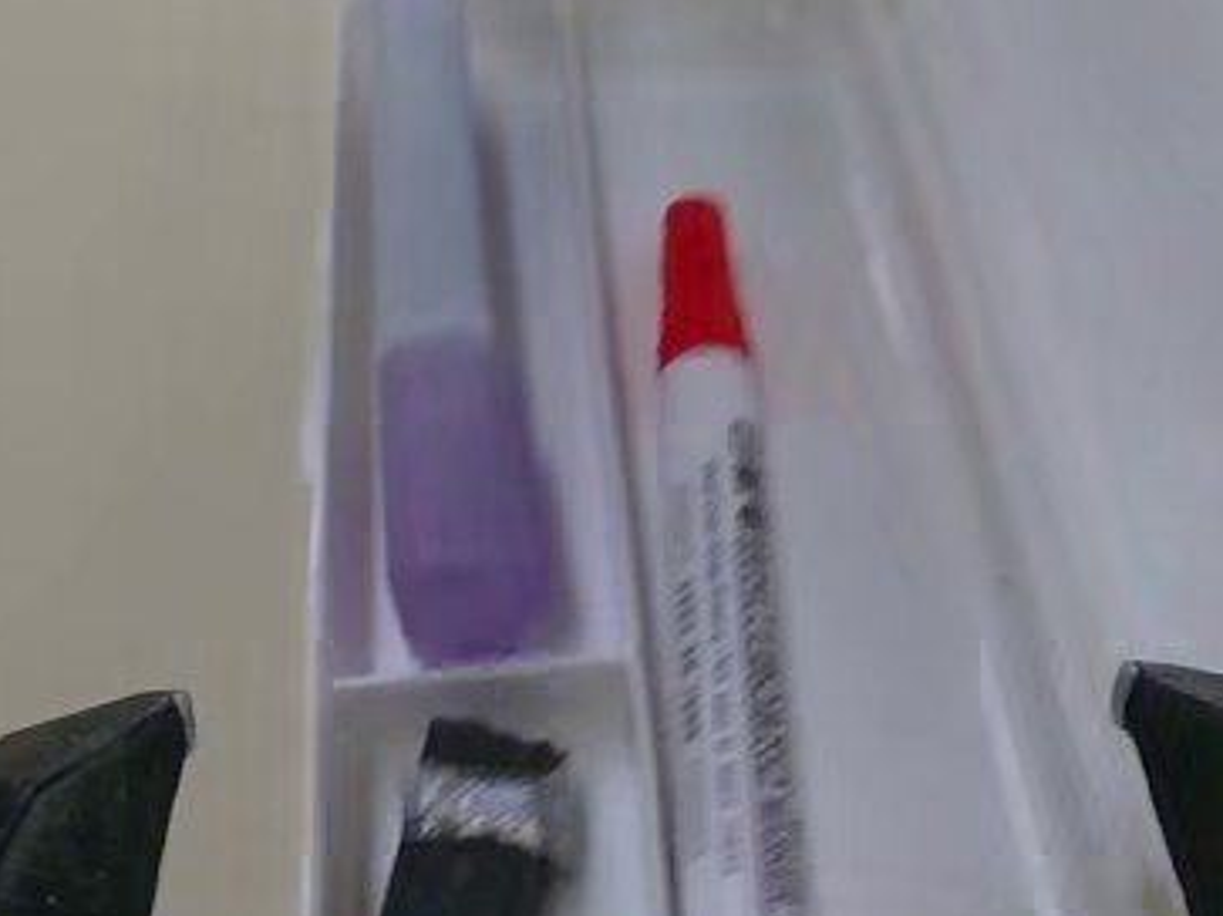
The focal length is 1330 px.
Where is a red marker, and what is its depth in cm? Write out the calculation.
Location: (732, 752)
Opposite edges: (666, 675), (783, 667)
Span in pixels = sqrt((783 - 666)^2 + (675 - 667)^2) = 117 px
True span: about 1.4 cm
Depth = focal length * true span / span in pixels = 1330 * 1.4 / 117 = 15.9 cm
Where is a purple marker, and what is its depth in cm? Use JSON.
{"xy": [469, 527], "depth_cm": 16.4}
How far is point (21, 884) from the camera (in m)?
0.07
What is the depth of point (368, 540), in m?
0.19
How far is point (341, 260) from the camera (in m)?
0.21
